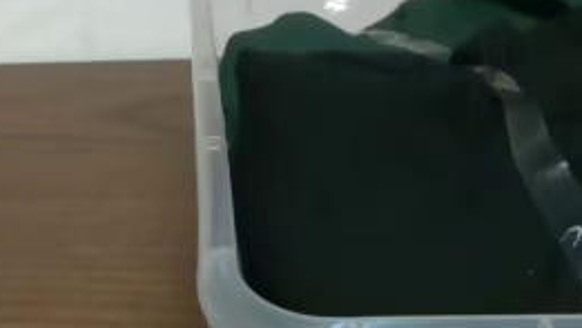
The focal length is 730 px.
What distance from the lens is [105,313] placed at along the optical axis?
1.127 feet

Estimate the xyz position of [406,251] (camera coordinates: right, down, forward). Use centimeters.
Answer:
(3.0, 2.3, 20.0)

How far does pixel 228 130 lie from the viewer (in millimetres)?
239

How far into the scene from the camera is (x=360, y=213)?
206 mm

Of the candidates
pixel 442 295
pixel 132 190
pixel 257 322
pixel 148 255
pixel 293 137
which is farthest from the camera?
pixel 132 190

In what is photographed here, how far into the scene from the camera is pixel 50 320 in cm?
33.5

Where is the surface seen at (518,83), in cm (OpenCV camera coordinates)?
(7.1, -2.6, 24.6)

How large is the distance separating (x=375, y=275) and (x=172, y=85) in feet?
1.32

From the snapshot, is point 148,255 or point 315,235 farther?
point 148,255

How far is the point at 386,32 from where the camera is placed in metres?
0.36

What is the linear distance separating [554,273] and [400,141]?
55mm

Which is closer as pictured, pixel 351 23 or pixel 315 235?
pixel 315 235

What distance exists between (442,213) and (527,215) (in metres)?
0.02

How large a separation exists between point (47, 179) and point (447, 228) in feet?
1.00

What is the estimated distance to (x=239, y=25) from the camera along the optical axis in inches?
15.11

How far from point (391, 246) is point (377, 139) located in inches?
1.47

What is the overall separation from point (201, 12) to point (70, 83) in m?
0.25

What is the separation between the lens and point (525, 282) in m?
0.20

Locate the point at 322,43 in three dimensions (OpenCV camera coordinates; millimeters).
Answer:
(12, -50, 305)

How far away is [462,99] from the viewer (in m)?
0.24

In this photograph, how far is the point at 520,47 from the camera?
26.5 centimetres

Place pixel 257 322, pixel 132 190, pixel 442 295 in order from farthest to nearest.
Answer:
pixel 132 190 > pixel 442 295 > pixel 257 322

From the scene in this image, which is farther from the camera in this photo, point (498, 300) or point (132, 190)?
point (132, 190)
